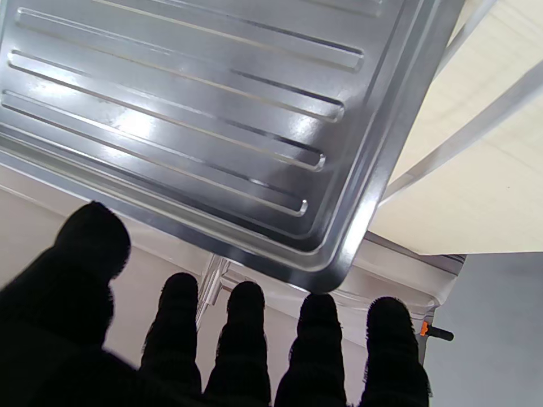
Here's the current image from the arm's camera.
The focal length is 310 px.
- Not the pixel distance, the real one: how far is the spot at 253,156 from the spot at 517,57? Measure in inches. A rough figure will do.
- 7 in.
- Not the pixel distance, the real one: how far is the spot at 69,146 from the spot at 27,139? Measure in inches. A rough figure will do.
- 1 in.
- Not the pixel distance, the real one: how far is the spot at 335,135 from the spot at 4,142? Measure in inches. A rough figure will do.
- 6 in.
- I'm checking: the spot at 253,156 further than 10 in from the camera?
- No.
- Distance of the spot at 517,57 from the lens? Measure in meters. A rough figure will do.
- 0.19 m.
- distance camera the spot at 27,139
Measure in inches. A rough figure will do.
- 6 in.
